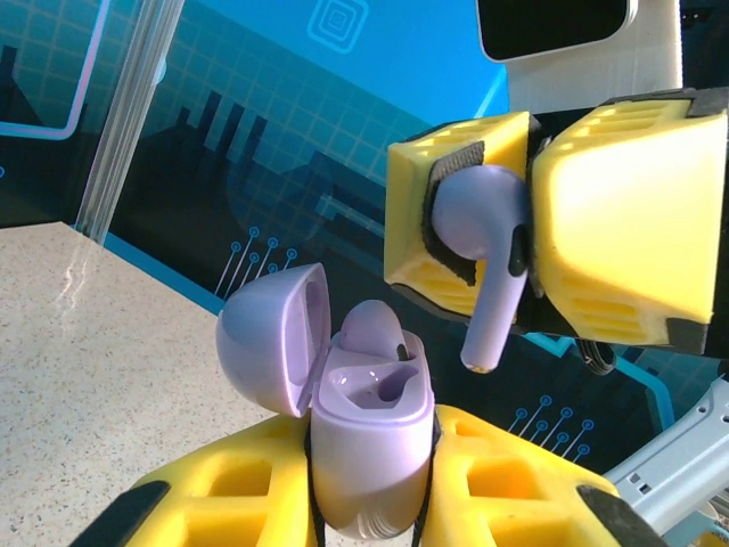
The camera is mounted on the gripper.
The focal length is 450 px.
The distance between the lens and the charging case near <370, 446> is 6.3 centimeters.
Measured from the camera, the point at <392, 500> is 6.6 centimeters away.
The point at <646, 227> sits 6.8 centimeters from the camera.
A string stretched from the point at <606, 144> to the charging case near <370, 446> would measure 5.7 centimeters.
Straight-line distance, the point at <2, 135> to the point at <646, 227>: 74.2 centimeters.
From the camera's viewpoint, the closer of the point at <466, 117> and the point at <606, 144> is the point at <606, 144>.
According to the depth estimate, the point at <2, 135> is 57.2 centimeters from the camera.
